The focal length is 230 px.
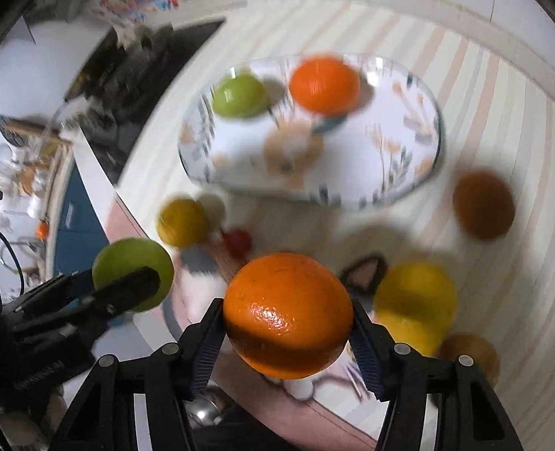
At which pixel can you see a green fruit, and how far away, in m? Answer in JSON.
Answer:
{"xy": [240, 96], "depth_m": 0.202}

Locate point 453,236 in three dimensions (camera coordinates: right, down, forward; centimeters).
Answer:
(14.9, 0.7, 15.6)

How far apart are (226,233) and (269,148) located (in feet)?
0.316

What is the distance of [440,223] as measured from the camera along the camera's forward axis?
0.162 meters

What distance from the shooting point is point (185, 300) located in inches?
10.37

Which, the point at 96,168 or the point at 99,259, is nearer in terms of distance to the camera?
the point at 99,259

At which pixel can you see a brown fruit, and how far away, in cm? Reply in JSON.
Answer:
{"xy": [483, 206], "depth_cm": 11.2}

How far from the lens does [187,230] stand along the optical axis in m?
0.222

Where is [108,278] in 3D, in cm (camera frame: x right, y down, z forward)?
(-10.8, 3.1, 11.7)

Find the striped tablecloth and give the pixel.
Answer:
(493, 119)

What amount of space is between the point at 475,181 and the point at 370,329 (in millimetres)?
131

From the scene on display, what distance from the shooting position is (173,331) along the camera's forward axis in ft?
0.883

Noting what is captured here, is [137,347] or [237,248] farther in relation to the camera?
[137,347]

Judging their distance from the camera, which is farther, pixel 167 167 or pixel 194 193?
pixel 167 167

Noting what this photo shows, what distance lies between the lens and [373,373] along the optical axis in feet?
0.219

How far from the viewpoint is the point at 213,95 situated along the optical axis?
0.703 ft

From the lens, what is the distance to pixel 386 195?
16.0cm

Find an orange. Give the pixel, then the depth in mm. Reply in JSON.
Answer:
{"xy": [324, 86], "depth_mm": 165}

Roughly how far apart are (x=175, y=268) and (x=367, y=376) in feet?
0.862

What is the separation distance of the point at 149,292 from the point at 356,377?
188mm

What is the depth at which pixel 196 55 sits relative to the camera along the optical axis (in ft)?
1.096

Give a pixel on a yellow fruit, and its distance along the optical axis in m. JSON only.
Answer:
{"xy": [415, 305], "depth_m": 0.117}

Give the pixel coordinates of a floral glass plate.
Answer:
(362, 157)
